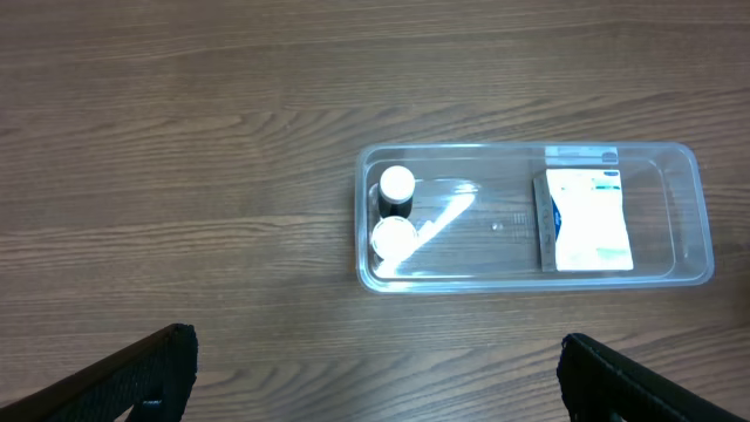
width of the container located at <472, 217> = 135 mm
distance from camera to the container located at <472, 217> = 435 mm
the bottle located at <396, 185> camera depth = 317 mm
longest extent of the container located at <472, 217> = 322 mm
